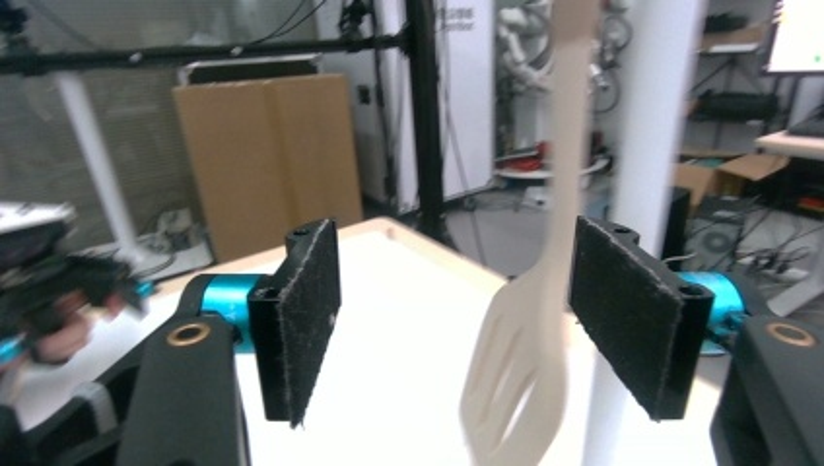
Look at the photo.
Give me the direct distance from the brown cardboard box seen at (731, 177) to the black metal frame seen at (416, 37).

170.1 cm

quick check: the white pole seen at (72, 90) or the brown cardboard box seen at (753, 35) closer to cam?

the white pole

